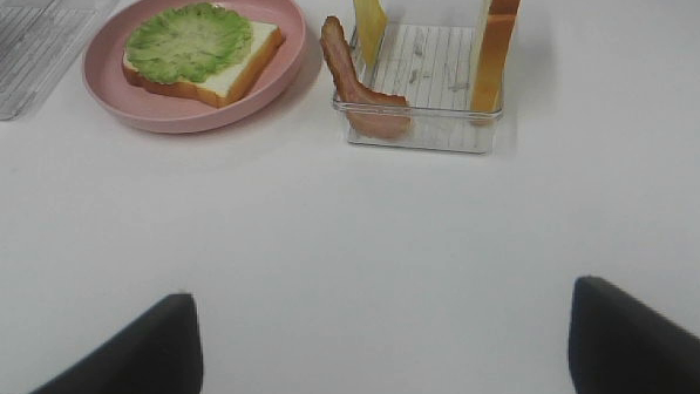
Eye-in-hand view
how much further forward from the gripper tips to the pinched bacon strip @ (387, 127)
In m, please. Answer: Around 0.347 m forward.
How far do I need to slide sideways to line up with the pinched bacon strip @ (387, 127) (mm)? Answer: Estimate: 17 mm right.
